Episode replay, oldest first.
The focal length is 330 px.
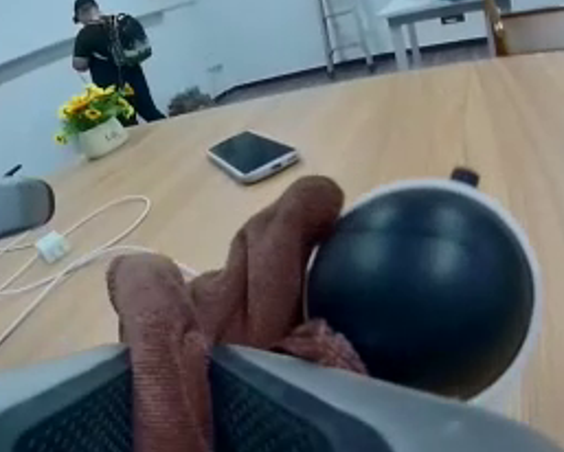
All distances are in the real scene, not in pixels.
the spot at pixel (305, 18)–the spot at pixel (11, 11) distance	3.18 metres
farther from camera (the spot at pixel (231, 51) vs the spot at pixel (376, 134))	The spot at pixel (231, 51)
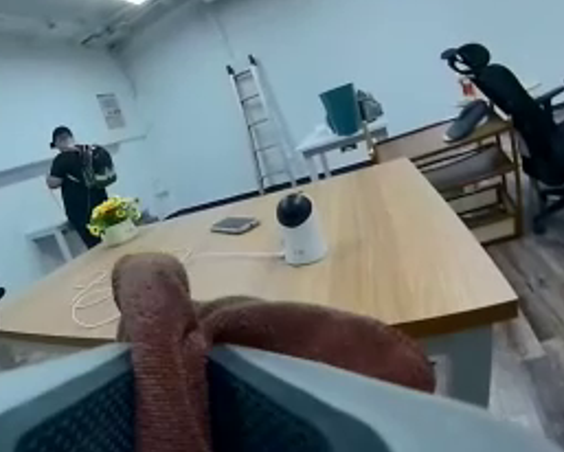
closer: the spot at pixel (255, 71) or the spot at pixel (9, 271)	The spot at pixel (9, 271)
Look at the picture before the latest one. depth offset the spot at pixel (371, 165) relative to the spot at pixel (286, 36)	-3.41 metres
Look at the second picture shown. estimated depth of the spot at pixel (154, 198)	4.81 metres
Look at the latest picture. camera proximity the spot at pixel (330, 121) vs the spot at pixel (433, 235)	The spot at pixel (433, 235)
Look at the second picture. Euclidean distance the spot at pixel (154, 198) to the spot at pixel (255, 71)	2.43 metres
